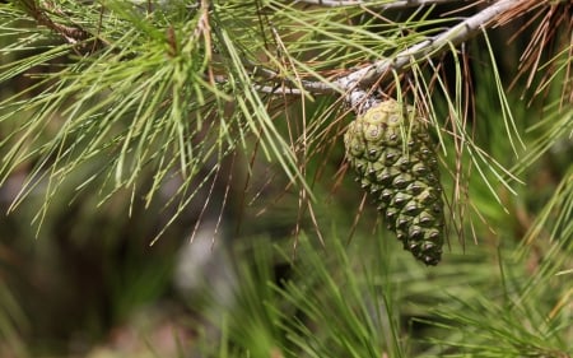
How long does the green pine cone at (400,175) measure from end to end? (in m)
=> 0.087 m.
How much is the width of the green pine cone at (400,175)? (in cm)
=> 4.0 cm.
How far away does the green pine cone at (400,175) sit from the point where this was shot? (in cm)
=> 97.0 cm.
